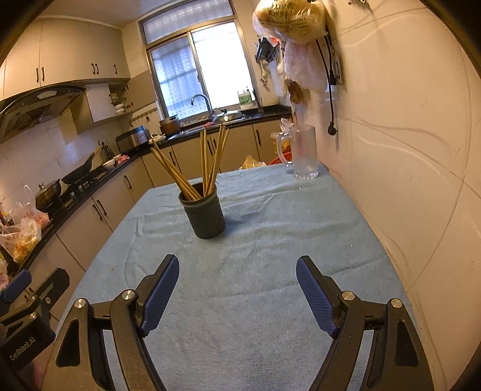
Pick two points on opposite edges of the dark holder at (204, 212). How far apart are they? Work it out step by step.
Physical size ≈ 7.2 cm
Edge pixels: (187, 217), (221, 208)
Size in pixels = √((221 - 187)² + (217 - 208)²) = 35 px
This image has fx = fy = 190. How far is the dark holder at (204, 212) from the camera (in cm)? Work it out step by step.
Depth = focal length × physical size / size in pixels = 190 × 7.2 / 35 = 39.1 cm
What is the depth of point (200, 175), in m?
1.699
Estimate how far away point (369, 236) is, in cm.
28.9
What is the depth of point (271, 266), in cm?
30.3
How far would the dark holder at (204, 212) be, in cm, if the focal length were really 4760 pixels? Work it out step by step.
Depth = focal length × physical size / size in pixels = 4760 × 7.2 / 35 = 979.2 cm
